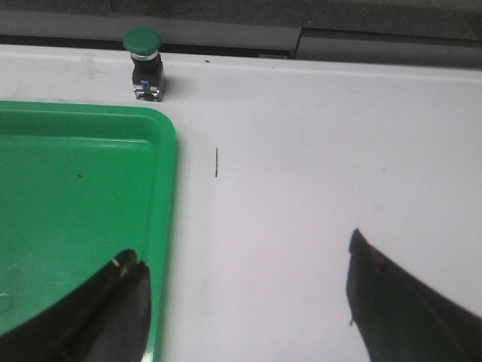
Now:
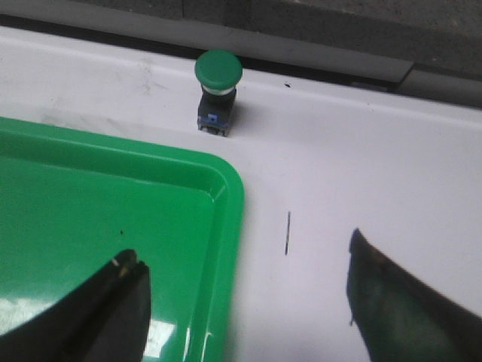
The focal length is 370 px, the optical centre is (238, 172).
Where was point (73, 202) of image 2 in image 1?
[36, 160]
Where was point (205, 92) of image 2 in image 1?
[135, 62]
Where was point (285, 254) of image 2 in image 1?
[216, 177]
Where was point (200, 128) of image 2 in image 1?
[138, 97]
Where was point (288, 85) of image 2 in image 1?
[207, 61]
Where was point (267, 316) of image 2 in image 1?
[205, 221]
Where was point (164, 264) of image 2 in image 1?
[117, 195]
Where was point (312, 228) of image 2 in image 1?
[236, 158]
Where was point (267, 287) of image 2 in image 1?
[204, 202]
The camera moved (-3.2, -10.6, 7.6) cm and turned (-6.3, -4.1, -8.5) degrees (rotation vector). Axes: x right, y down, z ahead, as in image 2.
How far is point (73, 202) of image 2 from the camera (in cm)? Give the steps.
Same point in image 1: (36, 160)
Lens distortion: small
Corrected for the turn = (36, 160) rotated by (6.3, 4.1, 8.5) degrees = (73, 93)
Shift in y = 93 - 202 = -109 px
Pixels from centre = 93 - 172 = -79 px
Depth = (focal length * move down - pixels from centre * move ahead) / shift = (370 * (-10.6) - (-79) * 7.6) / (-109) = (-3922 - (-600.4)) / (-109) = -3321.6 / (-109) = 30.5 cm
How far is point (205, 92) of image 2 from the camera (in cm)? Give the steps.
Same point in image 1: (135, 62)
Lens distortion: small
Corrected for the turn = (135, 62) rotated by (6.3, 4.1, 8.5) degrees = (180, 6)
Shift in y = 6 - 92 = -86 px
Pixels from centre = 6 - 172 = -166 px
Depth = (focal length * move down - pixels from centre * move ahead) / shift = (370 * (-10.6) - (-166) * 7.6) / (-86) = (-3922 - (-1261.6)) / (-86) = -2660.4 / (-86) = 30.9 cm
